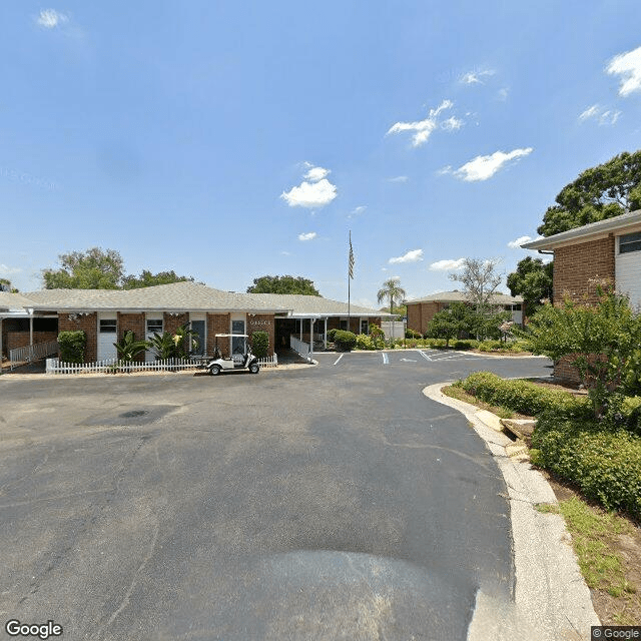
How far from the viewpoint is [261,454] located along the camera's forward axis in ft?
20.8

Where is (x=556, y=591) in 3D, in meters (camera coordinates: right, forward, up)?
(2.31, 3.14, -2.66)

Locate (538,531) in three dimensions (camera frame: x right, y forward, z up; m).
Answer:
(2.77, 4.07, -2.68)

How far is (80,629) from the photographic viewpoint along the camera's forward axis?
2.72 m

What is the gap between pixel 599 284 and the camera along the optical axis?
21.9 ft

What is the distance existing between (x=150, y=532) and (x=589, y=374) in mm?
8231

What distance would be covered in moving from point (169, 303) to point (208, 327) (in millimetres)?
2351

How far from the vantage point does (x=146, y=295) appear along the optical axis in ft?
60.4

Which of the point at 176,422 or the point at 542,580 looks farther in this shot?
the point at 176,422

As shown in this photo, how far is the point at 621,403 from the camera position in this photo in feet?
18.5

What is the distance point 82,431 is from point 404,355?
20519mm

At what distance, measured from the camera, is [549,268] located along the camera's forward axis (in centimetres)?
3081

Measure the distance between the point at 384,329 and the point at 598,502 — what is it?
28.0 meters

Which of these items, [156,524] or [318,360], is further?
[318,360]

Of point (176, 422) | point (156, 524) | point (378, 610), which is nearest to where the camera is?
point (378, 610)

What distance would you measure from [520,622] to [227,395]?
979 cm

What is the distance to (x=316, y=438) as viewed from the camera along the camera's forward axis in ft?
23.6

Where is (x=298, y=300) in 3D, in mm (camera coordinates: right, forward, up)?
(-2250, 33438, 2040)

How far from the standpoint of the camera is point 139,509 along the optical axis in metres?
4.50

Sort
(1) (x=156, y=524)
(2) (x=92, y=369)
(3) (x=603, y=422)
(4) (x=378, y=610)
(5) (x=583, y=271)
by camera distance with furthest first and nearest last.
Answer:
(2) (x=92, y=369)
(5) (x=583, y=271)
(3) (x=603, y=422)
(1) (x=156, y=524)
(4) (x=378, y=610)

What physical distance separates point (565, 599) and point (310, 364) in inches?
642

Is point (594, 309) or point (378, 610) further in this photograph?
point (594, 309)

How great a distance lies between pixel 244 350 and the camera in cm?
1856
